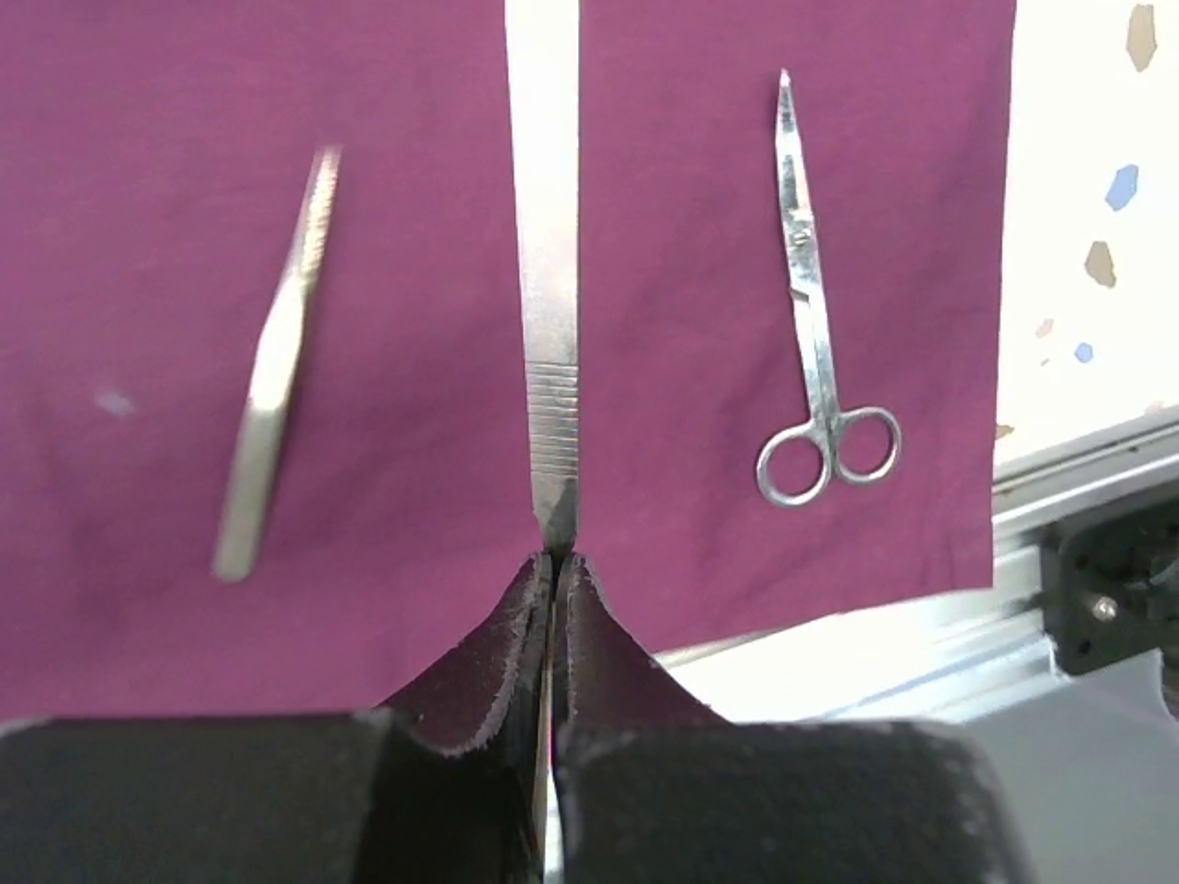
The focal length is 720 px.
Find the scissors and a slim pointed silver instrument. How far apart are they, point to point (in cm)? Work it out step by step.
Scissors: pixel (829, 422), depth ~ 24.5 cm
Slim pointed silver instrument: pixel (280, 345), depth ~ 20.3 cm
Difference across the image ~ 17.0 cm
Depth difference = 24.5 - 20.3 = 4.2 cm
Total distance = sqrt(difference across the image**2 + depth difference**2) = sqrt(17.0**2 + 4.2**2) = 17.5 cm
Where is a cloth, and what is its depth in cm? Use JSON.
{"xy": [166, 124], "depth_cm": 18.5}
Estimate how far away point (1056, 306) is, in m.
0.251
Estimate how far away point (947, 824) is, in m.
0.031
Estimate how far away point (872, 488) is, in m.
0.256
